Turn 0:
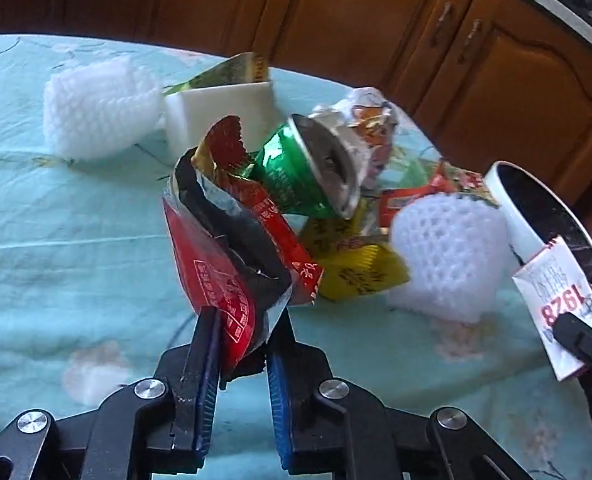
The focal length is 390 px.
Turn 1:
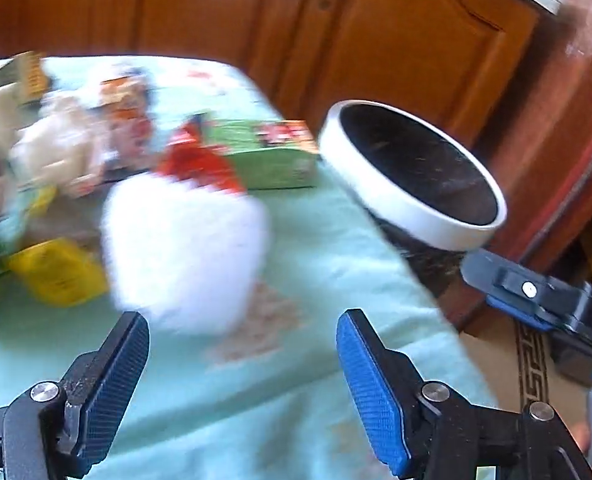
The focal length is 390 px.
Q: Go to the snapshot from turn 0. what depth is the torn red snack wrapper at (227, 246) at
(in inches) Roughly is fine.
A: 4 inches
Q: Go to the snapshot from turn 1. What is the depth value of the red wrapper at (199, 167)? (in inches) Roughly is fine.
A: 8 inches
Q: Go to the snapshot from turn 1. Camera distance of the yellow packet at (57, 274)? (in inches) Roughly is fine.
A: 6 inches
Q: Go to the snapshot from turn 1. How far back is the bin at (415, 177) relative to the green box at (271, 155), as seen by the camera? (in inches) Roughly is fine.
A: 8 inches
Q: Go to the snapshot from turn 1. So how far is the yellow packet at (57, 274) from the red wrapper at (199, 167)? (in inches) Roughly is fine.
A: 4 inches
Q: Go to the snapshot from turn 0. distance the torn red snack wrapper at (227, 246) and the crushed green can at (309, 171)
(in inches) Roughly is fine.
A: 2 inches
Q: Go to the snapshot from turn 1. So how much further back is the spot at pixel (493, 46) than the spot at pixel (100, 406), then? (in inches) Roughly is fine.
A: 23 inches
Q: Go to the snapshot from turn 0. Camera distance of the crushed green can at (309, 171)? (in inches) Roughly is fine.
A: 5 inches
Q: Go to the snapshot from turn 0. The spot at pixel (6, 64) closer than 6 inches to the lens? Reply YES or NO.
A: NO
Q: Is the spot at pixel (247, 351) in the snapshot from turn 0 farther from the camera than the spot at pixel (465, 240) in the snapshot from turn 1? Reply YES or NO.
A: NO
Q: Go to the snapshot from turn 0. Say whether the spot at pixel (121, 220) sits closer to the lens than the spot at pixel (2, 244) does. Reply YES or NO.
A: NO
